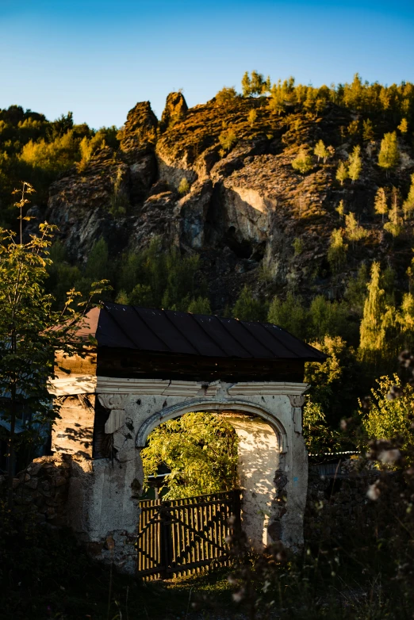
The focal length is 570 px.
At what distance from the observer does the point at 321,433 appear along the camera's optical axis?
785 inches

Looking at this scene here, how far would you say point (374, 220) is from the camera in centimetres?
4350

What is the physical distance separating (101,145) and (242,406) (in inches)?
2422

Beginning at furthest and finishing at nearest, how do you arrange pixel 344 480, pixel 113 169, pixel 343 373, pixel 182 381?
pixel 113 169 → pixel 343 373 → pixel 344 480 → pixel 182 381

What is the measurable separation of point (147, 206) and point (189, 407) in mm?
44173

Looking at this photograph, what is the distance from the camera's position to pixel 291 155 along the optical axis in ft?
165

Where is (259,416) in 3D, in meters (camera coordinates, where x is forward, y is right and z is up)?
(10.48, 0.96, -1.95)

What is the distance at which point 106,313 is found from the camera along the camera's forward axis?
9.12m

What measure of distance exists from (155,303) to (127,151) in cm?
2454

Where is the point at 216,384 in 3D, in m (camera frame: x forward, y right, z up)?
(9.74, 0.15, -1.26)

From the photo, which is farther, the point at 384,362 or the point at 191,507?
the point at 384,362

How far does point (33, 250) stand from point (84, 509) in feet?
12.5

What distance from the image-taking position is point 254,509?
1070 cm

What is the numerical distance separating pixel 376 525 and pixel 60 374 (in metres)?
6.19

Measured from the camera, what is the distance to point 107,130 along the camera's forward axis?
7525 centimetres

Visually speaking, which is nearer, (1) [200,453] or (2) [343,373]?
(1) [200,453]

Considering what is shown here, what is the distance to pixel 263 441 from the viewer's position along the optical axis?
35.5ft

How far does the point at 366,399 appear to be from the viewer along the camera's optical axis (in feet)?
14.3

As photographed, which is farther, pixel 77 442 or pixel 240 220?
pixel 240 220

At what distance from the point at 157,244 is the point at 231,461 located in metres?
37.0

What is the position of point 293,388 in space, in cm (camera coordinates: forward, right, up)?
(1080, 163, -147)

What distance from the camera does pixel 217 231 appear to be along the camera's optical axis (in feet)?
162

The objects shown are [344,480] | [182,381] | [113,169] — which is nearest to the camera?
[182,381]
